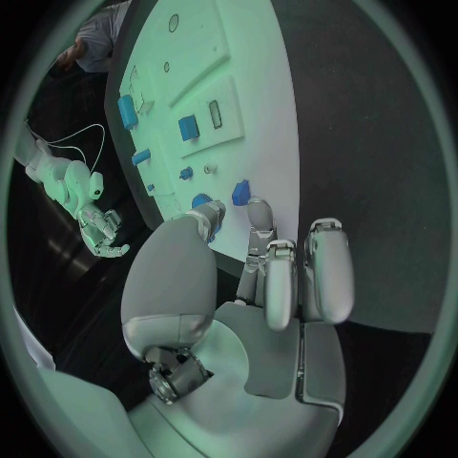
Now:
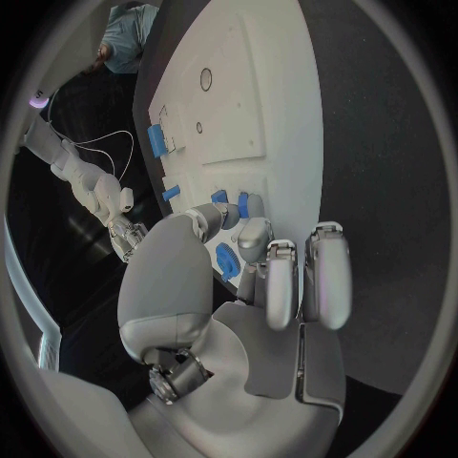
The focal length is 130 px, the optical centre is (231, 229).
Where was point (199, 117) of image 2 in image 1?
[167, 58]
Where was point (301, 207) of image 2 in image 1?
[276, 89]
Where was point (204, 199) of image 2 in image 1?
[175, 148]
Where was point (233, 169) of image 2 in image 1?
[201, 89]
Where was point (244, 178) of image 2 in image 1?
[212, 88]
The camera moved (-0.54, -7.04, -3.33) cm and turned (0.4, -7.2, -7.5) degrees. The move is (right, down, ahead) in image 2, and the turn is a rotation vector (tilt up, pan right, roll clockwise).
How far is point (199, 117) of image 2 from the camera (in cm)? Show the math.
Match in image 1: (167, 58)
Lens distortion: too large to triangulate
Estimated depth ~ 14.0 cm
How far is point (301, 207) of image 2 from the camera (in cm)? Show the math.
Match in image 1: (276, 89)
Lens distortion: too large to triangulate
Estimated depth ~ 10.8 cm
